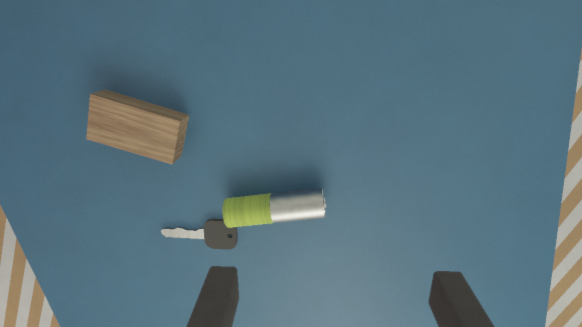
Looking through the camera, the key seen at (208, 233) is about 271 millimeters away.
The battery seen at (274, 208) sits 240 millimeters from the camera.
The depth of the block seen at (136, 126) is 229 millimeters.
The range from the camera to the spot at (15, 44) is 233 millimeters.
